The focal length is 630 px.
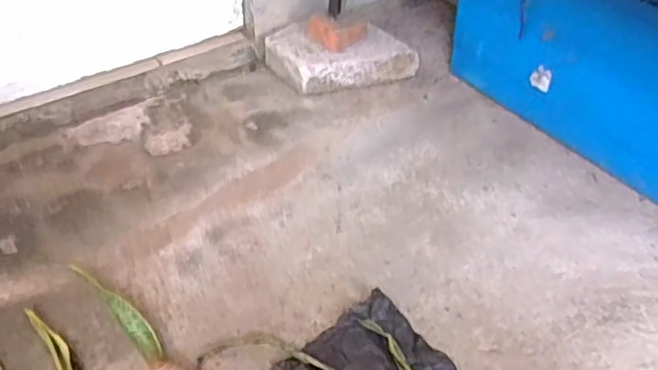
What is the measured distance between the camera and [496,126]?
1.174 metres

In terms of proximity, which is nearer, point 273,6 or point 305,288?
point 305,288

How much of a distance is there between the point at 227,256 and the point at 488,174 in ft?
1.503

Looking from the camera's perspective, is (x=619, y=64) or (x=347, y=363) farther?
(x=619, y=64)

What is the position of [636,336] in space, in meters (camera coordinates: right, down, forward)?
(0.389, 0.191, 0.847)

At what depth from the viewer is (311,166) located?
3.533ft

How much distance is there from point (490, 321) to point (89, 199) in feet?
2.054

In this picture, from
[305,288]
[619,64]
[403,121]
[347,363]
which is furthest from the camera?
[403,121]

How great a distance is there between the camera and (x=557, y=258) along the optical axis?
0.945 metres

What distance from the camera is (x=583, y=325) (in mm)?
861

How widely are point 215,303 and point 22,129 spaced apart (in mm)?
521

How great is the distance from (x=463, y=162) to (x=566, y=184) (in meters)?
0.165

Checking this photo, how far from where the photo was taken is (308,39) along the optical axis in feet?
3.994

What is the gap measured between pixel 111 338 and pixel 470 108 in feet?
2.475

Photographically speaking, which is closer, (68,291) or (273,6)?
(68,291)

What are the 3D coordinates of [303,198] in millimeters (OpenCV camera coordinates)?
(-42, 20, 1017)

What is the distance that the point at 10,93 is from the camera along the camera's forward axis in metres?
1.075

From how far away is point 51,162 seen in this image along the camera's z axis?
1.055 m

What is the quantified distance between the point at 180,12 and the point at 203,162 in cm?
34.3

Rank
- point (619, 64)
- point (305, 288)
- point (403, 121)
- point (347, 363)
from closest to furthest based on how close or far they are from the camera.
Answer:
point (347, 363), point (305, 288), point (619, 64), point (403, 121)

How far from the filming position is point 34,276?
2.868 feet

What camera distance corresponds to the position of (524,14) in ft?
3.559

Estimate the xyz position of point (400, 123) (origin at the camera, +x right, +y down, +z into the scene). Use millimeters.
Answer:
(128, -114, 1171)
